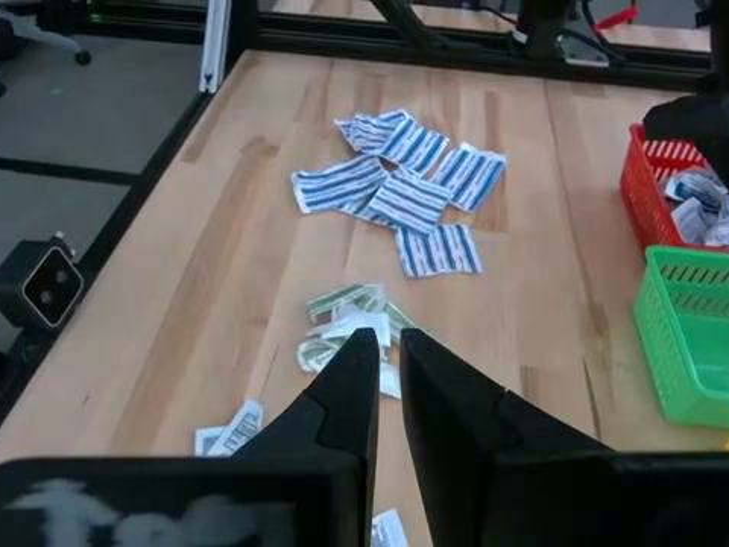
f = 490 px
the spot at (x=325, y=380) distance from lens (inches) = 3.1
estimated 3D distance, the spot at (x=624, y=383) to the spot at (x=44, y=120) (inches) = 92.7
camera range to the spot at (x=43, y=380) (inches) = 12.3
the spot at (x=624, y=383) z distance from camera (inches) = 13.1
the spot at (x=527, y=356) depth value (inches) = 13.5
range to the spot at (x=433, y=204) (inches) = 17.0
foreground pick, the spot at (x=512, y=190) vs the spot at (x=44, y=120) = spot at (x=512, y=190)
